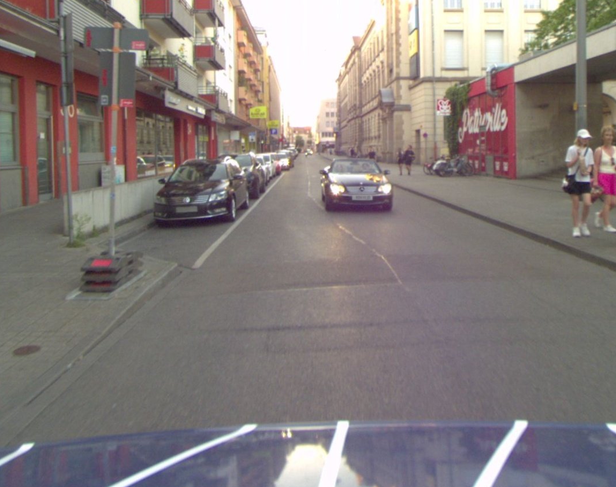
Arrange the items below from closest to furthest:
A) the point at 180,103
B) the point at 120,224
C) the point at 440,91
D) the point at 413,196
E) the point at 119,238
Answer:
the point at 119,238
the point at 120,224
the point at 413,196
the point at 180,103
the point at 440,91

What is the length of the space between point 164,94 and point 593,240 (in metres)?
16.4

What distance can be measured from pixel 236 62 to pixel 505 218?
41945 millimetres

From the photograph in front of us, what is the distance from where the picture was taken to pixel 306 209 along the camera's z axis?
14963 millimetres

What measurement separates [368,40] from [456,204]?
62.1 metres

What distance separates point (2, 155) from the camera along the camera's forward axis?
472 inches

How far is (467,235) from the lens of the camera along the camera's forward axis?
1029cm

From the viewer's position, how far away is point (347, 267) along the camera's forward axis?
7.66 m

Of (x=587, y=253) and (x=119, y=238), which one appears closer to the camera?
(x=587, y=253)

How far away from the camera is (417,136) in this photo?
45633mm

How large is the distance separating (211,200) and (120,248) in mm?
2237

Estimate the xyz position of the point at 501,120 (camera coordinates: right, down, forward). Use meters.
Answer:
(9.15, -5.76, 23.50)

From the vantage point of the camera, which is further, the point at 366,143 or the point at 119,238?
the point at 366,143

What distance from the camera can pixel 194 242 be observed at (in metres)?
10.5

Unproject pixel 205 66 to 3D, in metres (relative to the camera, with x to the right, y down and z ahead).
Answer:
(-6.14, -10.78, 31.28)

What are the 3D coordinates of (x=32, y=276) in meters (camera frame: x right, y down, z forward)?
(-3.58, 0.38, 7.37)

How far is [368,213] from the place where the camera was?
1366 centimetres

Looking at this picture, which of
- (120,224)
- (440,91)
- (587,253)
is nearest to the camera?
(587,253)

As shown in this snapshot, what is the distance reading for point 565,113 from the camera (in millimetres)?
21550

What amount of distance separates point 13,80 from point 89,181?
4840 millimetres

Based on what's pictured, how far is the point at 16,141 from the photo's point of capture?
12.2 m

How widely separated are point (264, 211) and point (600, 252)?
30.2ft

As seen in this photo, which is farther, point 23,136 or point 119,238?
point 23,136
